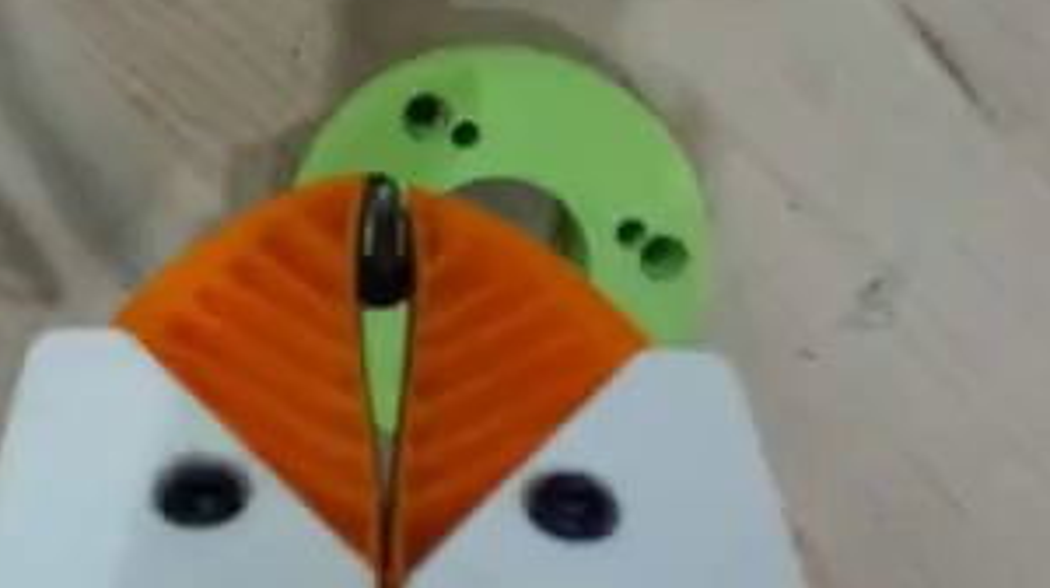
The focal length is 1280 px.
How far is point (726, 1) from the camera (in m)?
0.272
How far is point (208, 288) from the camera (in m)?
0.167
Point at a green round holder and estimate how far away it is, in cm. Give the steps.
Location: (516, 155)
Edges: (363, 86), (710, 238)
Size in pixels = sqrt((710 - 363)^2 + (238 - 86)^2) = 379 px
Actual size: about 7.8 cm
Depth = focal length * actual size / size in pixels = 1280 * 7.8 / 379 = 26.3 cm
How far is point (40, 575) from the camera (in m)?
0.124
